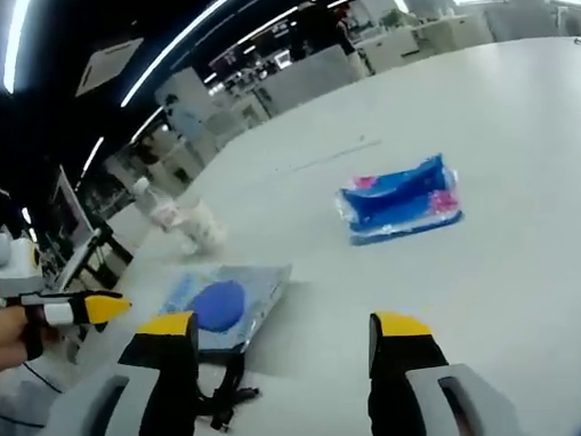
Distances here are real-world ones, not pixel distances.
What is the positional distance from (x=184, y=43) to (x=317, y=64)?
14.369 ft

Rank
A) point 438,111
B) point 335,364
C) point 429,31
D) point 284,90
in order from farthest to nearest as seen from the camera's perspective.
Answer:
1. point 429,31
2. point 284,90
3. point 438,111
4. point 335,364

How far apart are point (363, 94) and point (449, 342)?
71.3 cm

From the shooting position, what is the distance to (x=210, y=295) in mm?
290

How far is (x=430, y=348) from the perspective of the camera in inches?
2.74

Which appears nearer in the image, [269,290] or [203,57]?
[269,290]

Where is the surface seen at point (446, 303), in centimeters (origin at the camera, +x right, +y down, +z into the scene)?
(12.6, 6.9, 15.6)

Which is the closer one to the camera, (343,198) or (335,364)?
(335,364)

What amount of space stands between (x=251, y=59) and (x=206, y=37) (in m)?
1.920

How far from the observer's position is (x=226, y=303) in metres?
0.261

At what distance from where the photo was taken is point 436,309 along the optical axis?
0.518ft

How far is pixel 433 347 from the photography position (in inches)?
2.76

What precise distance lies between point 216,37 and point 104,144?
326.5cm

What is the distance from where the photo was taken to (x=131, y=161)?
424.7 centimetres

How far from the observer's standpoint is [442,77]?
46.9cm

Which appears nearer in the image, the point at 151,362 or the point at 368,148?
the point at 151,362

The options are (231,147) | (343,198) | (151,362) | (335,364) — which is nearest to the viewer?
(151,362)

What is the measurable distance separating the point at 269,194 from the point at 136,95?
509.9 centimetres

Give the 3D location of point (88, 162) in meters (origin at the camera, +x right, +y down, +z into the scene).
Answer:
(-4.290, -1.140, 3.710)

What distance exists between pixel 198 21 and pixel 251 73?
1549 millimetres

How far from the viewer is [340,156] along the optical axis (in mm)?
425

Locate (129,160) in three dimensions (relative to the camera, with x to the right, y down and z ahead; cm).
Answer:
(-342.0, -120.7, 421.8)

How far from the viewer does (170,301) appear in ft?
1.040
